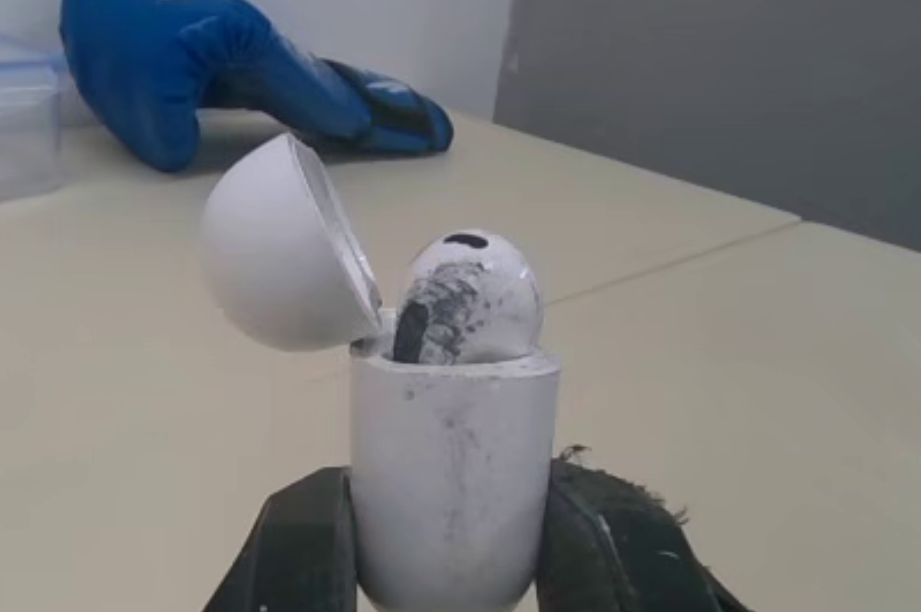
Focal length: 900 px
true distance the lid @ (286, 263) to the earbud @ (470, 304) (meters) = 0.017
breadth of the earbud (meters) = 0.012
the lid @ (286, 263) width, estimated (meters) = 0.014
the earbud depth value (meters) = 0.082
